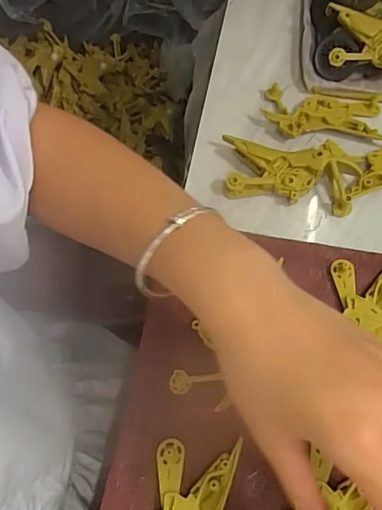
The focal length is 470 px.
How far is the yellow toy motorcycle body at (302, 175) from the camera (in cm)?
35.8
